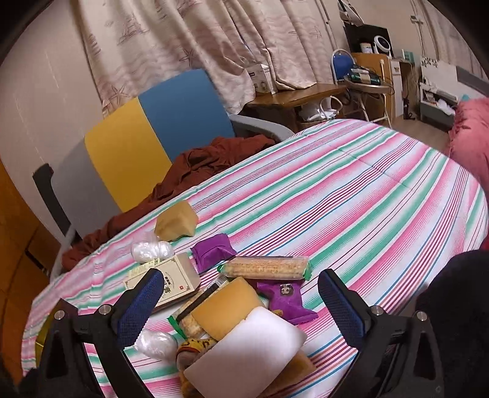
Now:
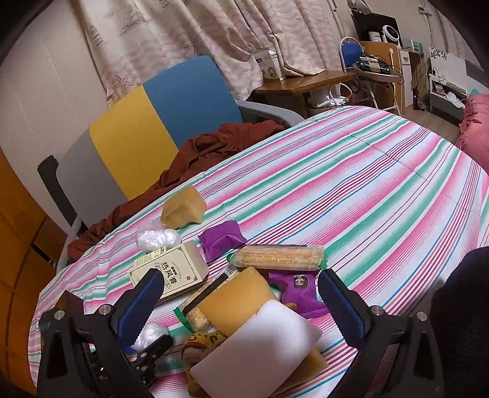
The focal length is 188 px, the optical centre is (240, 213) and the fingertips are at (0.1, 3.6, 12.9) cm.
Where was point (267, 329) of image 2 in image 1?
[255, 334]
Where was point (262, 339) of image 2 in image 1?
[250, 344]
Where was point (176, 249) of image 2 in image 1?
[169, 260]
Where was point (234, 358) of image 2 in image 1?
[224, 360]
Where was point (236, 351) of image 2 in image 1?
[226, 354]
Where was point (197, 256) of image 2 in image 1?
[190, 267]
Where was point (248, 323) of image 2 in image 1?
[237, 328]
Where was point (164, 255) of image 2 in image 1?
[158, 266]
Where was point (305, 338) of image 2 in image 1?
[291, 342]
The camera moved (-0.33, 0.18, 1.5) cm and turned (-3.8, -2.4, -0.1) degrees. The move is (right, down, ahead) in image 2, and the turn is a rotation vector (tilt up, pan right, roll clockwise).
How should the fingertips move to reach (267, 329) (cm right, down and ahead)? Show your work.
Match in image 1: (255, 334)
Lens distortion: too large to triangulate
Depth ~ 12.9 cm
Right of the camera ~ 2.2 cm
Down from the camera ~ 9.3 cm
From the fingertips = (right, down, depth) - fingertips = (2.2, 9.3, 12.9) - (0.1, 3.6, 12.9) = (2.1, 5.7, 0.0) cm
Would the fingertips close on that exact spot? no
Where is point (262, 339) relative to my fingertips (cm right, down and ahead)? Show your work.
Match in image 1: (250, 344)
Lens distortion: too large to triangulate
Depth ~ 12.3 cm
Right of the camera ~ 1.7 cm
Down from the camera ~ 10.0 cm
From the fingertips = (right, down, depth) - fingertips = (1.7, 10.0, 12.3) - (0.1, 3.6, 12.9) = (1.6, 6.4, -0.6) cm
Would the fingertips close on that exact spot? no
